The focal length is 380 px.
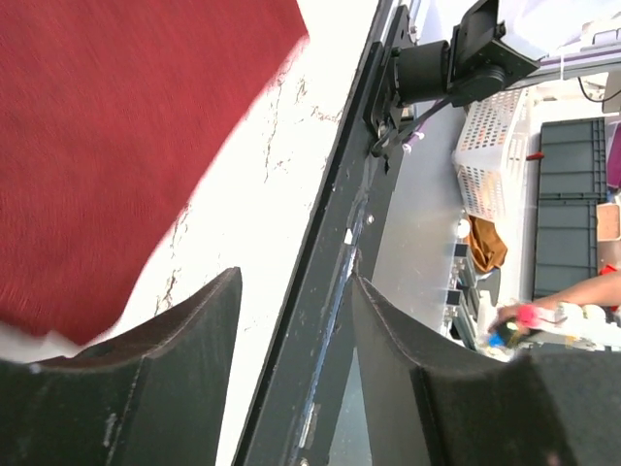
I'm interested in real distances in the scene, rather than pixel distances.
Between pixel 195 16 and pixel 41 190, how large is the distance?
123mm

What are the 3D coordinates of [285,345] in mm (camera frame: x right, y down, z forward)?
(-21, 83, 292)

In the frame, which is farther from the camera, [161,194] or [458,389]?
[161,194]

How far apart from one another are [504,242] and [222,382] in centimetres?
132.7

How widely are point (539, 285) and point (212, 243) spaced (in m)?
2.246

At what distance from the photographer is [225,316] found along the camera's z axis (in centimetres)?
12.5

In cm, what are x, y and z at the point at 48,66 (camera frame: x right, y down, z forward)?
(-10.1, -6.5, 14.3)

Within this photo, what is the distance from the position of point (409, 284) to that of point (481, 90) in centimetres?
27.4

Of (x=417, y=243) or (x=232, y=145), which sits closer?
(x=232, y=145)

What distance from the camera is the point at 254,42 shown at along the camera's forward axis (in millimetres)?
244

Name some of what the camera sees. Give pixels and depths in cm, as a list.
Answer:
- napkin (116, 146): 16.9 cm

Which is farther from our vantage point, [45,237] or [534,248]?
[534,248]

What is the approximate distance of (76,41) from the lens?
0.151 m

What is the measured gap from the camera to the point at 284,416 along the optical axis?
11.44 inches

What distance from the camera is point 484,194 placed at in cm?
77.4

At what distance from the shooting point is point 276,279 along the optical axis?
0.276 metres

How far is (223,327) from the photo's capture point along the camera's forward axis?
0.398 feet

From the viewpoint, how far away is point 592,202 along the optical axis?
212.5cm
